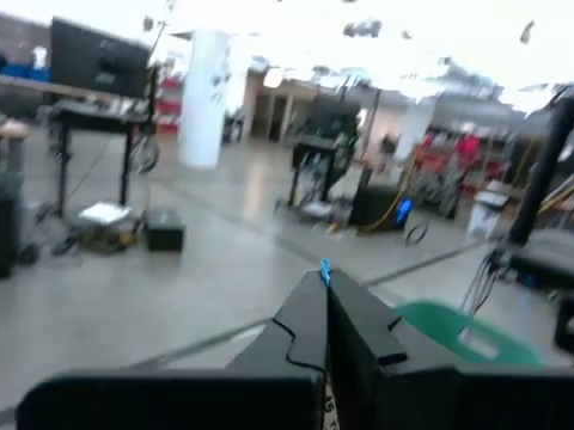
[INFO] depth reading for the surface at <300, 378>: 0.04 m.
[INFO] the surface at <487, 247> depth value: 4.89 m.
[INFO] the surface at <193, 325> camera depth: 2.20 m.
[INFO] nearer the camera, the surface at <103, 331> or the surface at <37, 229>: The surface at <103, 331>.
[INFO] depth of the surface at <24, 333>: 1.87 m.
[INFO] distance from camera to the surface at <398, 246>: 4.30 m.
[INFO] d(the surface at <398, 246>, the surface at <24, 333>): 3.51 m.
